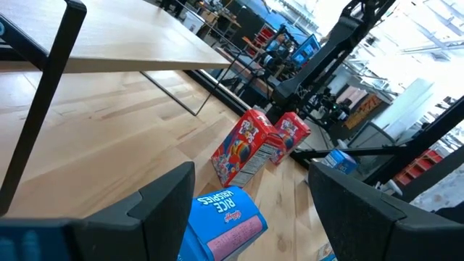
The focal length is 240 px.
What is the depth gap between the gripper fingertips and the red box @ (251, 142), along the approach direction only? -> Still 25.0 centimetres.
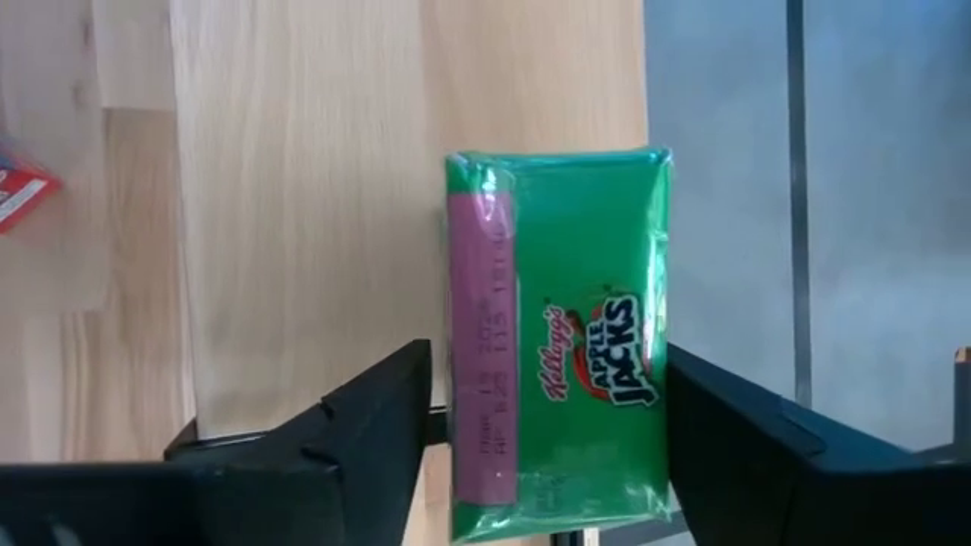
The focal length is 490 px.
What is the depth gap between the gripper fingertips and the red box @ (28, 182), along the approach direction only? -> Still 16.3 centimetres.
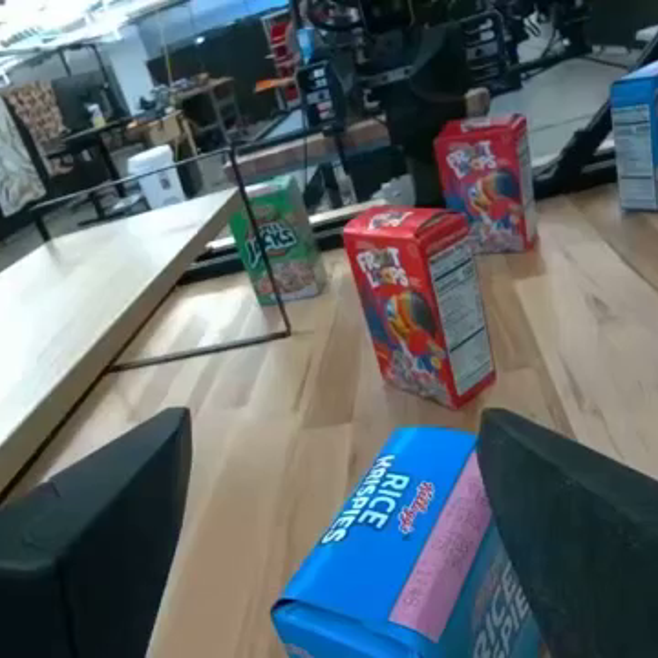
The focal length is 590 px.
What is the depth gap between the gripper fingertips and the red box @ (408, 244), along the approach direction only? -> Still 24.3 centimetres.
